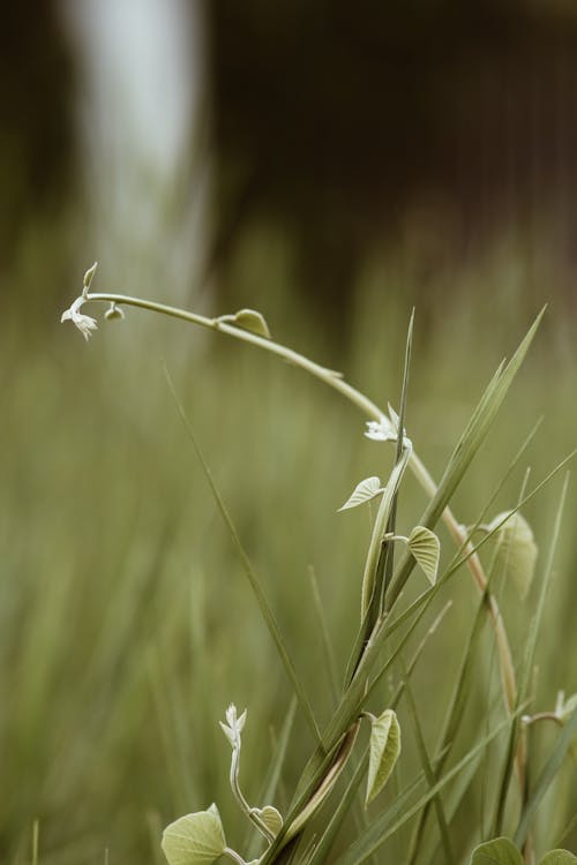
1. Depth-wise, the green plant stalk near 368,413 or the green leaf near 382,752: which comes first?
the green leaf
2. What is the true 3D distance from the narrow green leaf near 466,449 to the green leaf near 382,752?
8 cm
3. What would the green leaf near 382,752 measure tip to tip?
2 cm
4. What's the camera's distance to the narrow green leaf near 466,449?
39 cm
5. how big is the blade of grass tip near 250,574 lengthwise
10 cm
